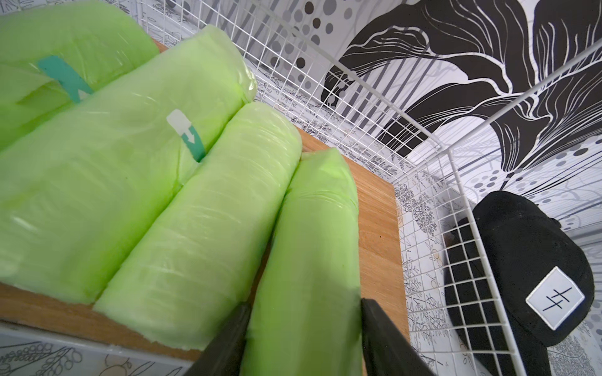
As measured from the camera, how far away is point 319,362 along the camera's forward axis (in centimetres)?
6.9

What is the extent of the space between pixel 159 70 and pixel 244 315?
0.122m

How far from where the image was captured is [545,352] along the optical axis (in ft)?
0.730

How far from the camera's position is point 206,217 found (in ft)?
0.301

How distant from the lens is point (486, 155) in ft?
1.164

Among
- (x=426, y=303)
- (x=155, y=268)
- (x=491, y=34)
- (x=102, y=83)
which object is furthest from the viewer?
(x=491, y=34)

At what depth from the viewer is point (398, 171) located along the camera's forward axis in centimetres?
31.6

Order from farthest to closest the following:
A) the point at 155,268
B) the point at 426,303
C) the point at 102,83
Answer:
the point at 426,303 → the point at 102,83 → the point at 155,268

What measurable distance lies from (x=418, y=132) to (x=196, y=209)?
0.340 metres

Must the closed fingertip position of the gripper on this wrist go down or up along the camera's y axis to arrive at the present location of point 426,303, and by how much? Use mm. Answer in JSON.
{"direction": "down", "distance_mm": 58}

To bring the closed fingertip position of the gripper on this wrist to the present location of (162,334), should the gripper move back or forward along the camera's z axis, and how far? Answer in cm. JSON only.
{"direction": "back", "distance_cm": 2.4}

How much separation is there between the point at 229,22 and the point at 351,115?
19.2 centimetres

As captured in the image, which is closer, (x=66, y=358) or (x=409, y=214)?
(x=66, y=358)

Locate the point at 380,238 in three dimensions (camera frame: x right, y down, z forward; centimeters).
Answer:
(7.3, 4.5, 20.6)

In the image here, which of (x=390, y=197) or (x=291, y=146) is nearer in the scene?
(x=291, y=146)

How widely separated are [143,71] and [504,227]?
1.219 feet

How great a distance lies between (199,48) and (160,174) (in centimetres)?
8.7

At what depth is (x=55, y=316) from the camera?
8.9 centimetres

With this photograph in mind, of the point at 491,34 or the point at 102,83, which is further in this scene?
the point at 491,34

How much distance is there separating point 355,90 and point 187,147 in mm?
258

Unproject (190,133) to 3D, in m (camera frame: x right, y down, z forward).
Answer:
(-0.057, -0.026, 0.105)

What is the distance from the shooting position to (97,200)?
2.89 inches

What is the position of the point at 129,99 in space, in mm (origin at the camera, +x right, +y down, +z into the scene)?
(-79, -38, 95)

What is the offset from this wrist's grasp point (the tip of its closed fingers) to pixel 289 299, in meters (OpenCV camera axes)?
(-0.006, -0.012, -0.015)

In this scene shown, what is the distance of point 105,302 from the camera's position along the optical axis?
70mm

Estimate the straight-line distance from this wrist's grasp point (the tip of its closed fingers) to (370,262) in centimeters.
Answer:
10.7

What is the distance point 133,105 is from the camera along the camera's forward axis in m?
0.094
